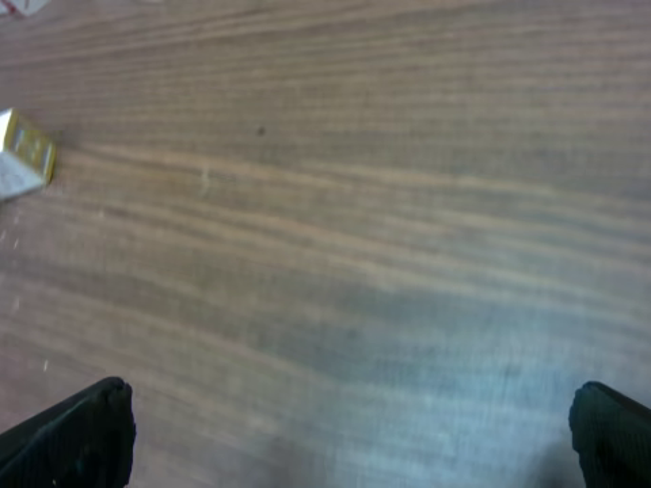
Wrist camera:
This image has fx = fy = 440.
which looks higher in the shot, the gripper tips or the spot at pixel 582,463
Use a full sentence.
In the shot, the gripper tips appear higher than the spot at pixel 582,463.
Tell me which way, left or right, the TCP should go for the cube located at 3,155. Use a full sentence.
Aligning the TCP with the cube located at 3,155 requires a shift to the left.
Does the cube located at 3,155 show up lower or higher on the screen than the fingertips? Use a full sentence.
The cube located at 3,155 is higher in the picture.
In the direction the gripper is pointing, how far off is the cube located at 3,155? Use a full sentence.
The approach depth from the fingertips to the cube located at 3,155 is about 0.14 metres.
